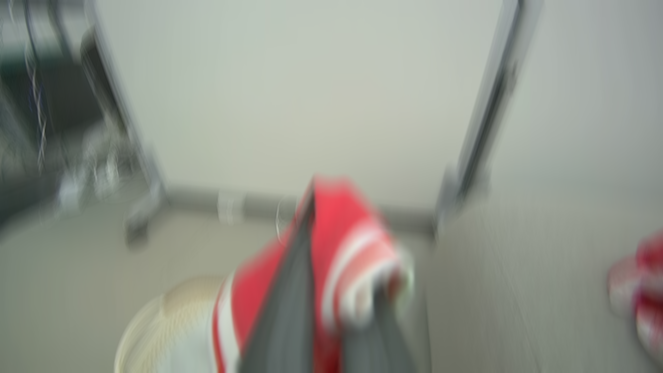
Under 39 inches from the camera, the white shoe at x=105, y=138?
no
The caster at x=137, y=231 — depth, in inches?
30.3
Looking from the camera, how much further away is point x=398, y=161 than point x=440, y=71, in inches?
5.2
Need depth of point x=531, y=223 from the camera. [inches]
13.2
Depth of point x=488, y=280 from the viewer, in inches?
11.8
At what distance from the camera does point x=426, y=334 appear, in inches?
21.5
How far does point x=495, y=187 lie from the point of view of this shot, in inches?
27.2
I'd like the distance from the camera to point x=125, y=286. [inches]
25.4
